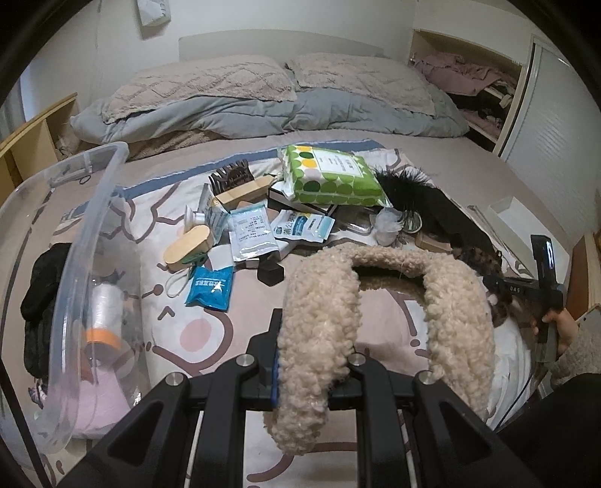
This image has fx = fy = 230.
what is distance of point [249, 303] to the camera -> Close to 297 millimetres.
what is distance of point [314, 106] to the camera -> Close to 672 millimetres.
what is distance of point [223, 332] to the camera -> Close to 267 millimetres.
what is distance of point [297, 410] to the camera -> Close to 64 millimetres.
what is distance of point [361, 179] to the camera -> Close to 344 millimetres.
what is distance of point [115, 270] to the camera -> Close to 209 millimetres.
